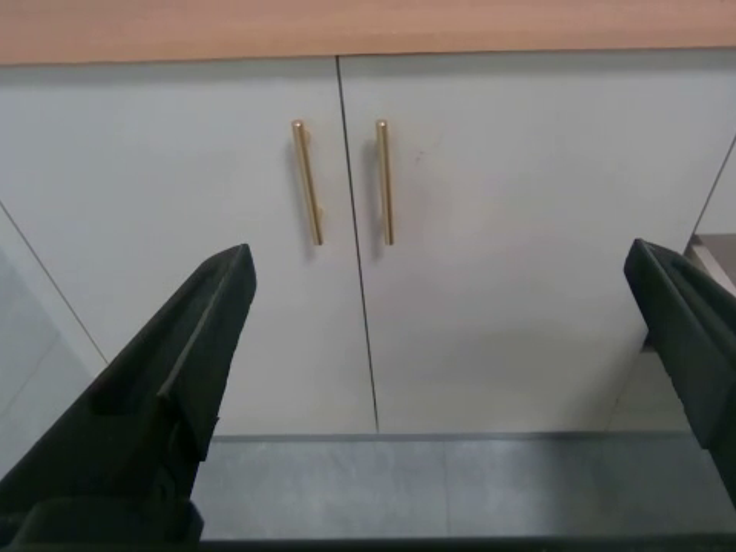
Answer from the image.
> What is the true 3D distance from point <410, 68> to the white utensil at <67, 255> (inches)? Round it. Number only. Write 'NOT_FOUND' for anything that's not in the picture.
NOT_FOUND
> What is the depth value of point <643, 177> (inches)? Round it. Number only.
20
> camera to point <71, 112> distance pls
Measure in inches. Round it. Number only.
19
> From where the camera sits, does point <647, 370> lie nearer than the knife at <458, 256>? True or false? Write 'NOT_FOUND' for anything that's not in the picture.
NOT_FOUND
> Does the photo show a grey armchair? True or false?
false
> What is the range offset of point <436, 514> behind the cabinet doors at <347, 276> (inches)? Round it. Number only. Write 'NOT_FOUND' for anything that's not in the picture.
10
